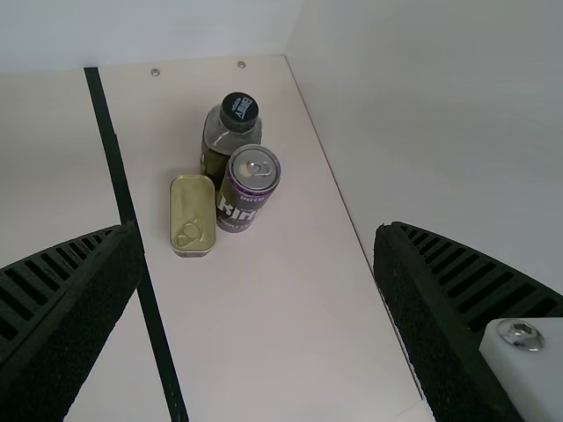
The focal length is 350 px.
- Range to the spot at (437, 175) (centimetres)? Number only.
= 37.6
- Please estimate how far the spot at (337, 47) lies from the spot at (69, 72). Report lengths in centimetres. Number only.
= 38.5
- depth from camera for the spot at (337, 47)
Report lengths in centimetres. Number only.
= 47.8
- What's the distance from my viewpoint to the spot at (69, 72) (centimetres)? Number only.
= 49.3
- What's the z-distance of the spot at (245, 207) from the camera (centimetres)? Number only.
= 38.5
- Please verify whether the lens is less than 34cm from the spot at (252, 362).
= No.
